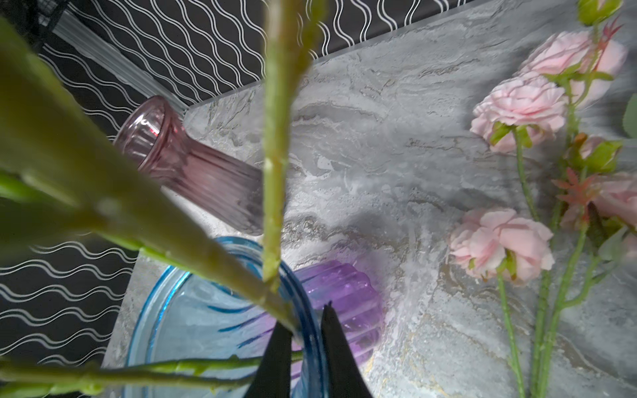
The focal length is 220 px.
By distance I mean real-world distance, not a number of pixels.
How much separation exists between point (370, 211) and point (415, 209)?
58 millimetres

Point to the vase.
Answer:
(344, 296)

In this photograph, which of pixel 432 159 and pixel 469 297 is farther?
pixel 432 159

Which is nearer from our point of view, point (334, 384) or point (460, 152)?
point (334, 384)

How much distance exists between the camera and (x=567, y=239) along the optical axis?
216 millimetres

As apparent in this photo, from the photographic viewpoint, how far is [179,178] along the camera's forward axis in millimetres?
253

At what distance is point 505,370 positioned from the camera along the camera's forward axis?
0.671ft

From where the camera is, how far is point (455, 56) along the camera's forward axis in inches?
13.30

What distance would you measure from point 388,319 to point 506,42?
38.4 cm

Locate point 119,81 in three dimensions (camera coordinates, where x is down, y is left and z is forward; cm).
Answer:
(-27.9, 49.8, 58.3)

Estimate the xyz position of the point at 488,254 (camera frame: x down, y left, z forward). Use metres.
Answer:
(0.049, -0.158, 0.196)

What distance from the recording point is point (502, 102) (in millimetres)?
234

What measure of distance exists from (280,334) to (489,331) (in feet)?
0.81

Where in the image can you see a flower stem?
[206,251]

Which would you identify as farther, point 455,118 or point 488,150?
point 455,118

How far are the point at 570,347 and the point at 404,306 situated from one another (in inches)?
5.21

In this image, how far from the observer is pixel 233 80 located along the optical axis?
0.60 m

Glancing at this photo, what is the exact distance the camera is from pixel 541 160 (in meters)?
0.25

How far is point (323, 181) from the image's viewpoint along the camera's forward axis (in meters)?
0.36
